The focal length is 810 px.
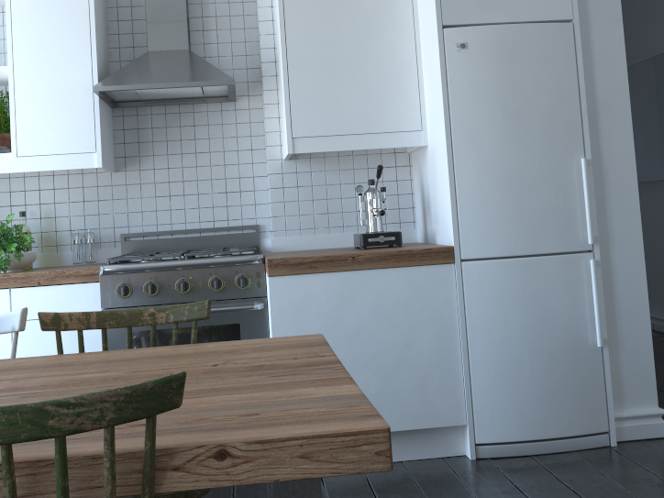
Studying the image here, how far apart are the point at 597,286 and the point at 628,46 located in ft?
11.9

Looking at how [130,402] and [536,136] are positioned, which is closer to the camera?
[130,402]

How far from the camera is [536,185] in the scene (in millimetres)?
3408

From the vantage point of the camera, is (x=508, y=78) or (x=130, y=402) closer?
(x=130, y=402)

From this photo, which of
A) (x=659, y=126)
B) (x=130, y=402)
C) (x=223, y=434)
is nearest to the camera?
(x=130, y=402)

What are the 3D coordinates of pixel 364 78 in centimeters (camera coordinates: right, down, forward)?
(15, -78, 366)

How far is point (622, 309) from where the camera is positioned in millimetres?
3564

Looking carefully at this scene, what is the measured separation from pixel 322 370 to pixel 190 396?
31cm

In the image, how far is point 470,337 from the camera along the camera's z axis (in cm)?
342

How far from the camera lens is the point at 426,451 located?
349cm

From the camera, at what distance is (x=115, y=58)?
159 inches

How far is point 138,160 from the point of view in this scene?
4.07 metres

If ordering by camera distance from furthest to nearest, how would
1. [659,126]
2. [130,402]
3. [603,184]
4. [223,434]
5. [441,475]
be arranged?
[659,126] → [603,184] → [441,475] → [223,434] → [130,402]

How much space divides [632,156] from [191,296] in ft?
6.61

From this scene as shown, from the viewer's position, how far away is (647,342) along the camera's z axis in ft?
11.8

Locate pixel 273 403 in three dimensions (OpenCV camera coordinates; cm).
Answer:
(-10, 27, 143)

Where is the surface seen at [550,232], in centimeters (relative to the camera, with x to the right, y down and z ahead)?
(92, -7, 342)

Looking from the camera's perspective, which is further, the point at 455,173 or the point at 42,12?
the point at 42,12

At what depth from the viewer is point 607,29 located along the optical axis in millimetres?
3525

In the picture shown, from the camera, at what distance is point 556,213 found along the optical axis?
11.2 ft

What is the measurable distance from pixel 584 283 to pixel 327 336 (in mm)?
1106

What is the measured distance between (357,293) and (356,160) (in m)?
0.92

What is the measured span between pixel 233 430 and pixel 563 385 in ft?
8.13
